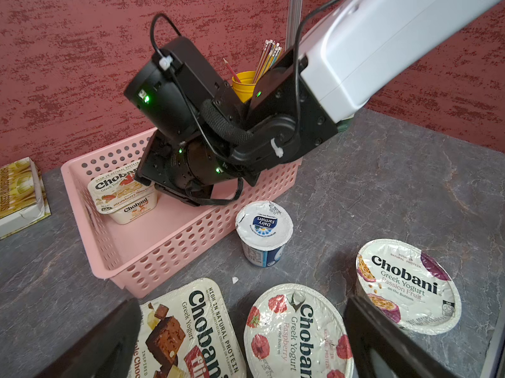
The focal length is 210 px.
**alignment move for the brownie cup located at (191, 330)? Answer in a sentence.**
Slide 5.1 cm to the left and 12.9 cm down.

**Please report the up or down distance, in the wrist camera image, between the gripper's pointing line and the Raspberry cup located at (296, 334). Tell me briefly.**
Around 12.2 cm down, I think.

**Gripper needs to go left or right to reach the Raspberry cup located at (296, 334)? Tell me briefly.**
Should be right.

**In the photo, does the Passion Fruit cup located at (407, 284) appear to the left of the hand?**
No

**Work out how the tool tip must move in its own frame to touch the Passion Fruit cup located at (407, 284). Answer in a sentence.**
In the tool frame, the offset from the fingertips to the Passion Fruit cup located at (407, 284) is 17.6 cm to the right, 10.1 cm down and 9.5 cm forward.

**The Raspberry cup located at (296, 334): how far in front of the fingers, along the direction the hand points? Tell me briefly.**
Close to 6.0 cm.

